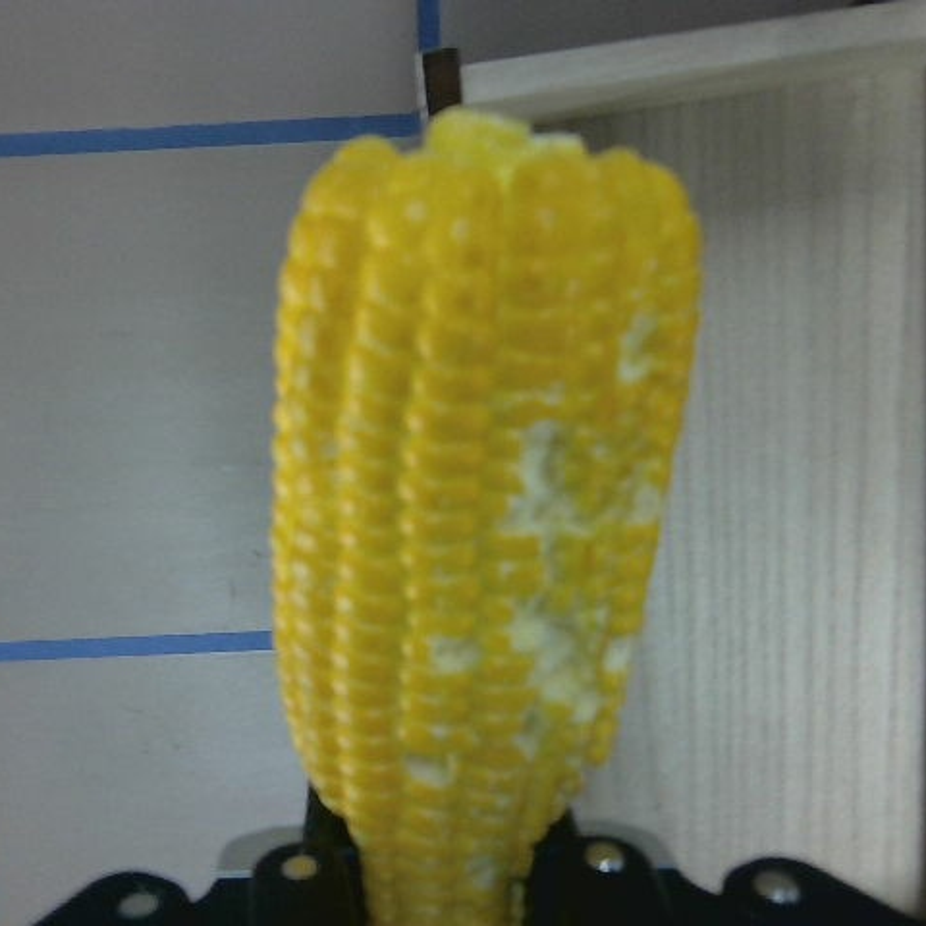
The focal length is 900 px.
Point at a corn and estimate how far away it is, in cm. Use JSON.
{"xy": [489, 319], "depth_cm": 9.4}
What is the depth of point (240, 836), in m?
0.485
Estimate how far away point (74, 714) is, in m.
0.470
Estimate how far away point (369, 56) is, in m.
0.402
